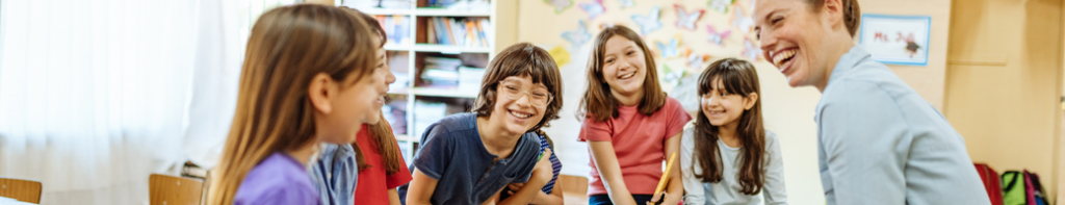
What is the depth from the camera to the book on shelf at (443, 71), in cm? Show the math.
Edges: (419, 75), (459, 75)
Actual size across the view ≈ 23.3 cm
Size in the image = 459 - 419 = 40 px
Focal length ≈ 590 px
Depth = focal length × actual size / size in the image = 590 × 23.3 / 40 = 343.7 cm
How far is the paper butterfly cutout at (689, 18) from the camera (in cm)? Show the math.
Edges: (673, 6), (704, 13)
Actual size across the view ≈ 18.5 cm
Size in the image = √((704 - 673)² + (13 - 6)²) = 32 px
Depth = focal length × actual size / size in the image = 590 × 18.5 / 32 = 341.1 cm
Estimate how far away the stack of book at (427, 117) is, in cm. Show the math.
Edges: (418, 100), (418, 140)
Actual size across the view ≈ 23.5 cm
Size in the image = 140 - 100 = 40 px
Depth = focal length × actual size / size in the image = 590 × 23.5 / 40 = 346.6 cm
